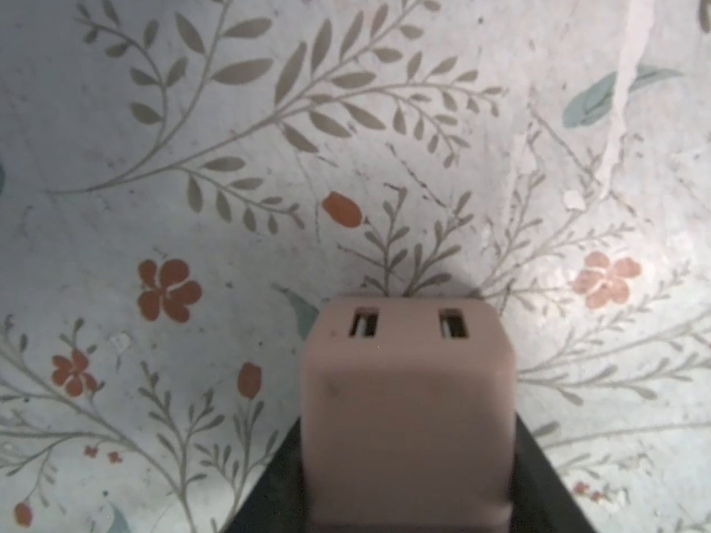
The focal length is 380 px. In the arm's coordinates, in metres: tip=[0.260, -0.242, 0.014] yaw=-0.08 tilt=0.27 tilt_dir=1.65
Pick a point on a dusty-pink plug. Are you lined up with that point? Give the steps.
Dusty-pink plug: pixel (409, 400)
Spot straight below the gripper: (402, 431)
Offset right in the picture ≈ 0.001 m
Offset up in the picture ≈ 0.024 m
Picture right, in the arm's axes = (cos(yaw), sin(yaw)) = (cos(-0.08), sin(-0.08)) = (0.997, -0.080)
Picture up, in the arm's axes = (-sin(yaw), cos(yaw)) = (0.080, 0.997)
Move = offset right × picture right + offset up × picture up = 0.001 × (0.997, -0.080) + 0.024 × (0.080, 0.997) = (0.003, 0.024) m
Target = tip + move = (0.260, -0.242) + (0.003, 0.024) = (0.263, -0.218) m
Distance to move = √(0.003² + 0.024²) = 0.024 m
Lined up (within 0.02 m)? 0.024 ≥ 0.02, so no
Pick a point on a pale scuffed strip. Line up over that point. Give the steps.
Pale scuffed strip: pixel (633, 40)
Spot straight below the gripper: (402, 431)
Offset right in the picture ≈ 0.046 m
Offset up in the picture ≈ 0.085 m
Picture right, in the arm's axes = (cos(yaw), sin(yaw)) = (cos(-0.08), sin(-0.08)) = (0.997, -0.080)
Picture up, in the arm's axes = (-sin(yaw), cos(yaw)) = (0.080, 0.997)
Move = offset right × picture right + offset up × picture up = 0.046 × (0.997, -0.080) + 0.085 × (0.080, 0.997) = (0.053, 0.081) m
Target = tip + move = (0.260, -0.242) + (0.053, 0.081) = (0.313, -0.161) m
Distance to move = √(0.053² + 0.081²) = 0.097 m
Lined up before moving (within 0.02 m)? 0.097 ≥ 0.02, so no
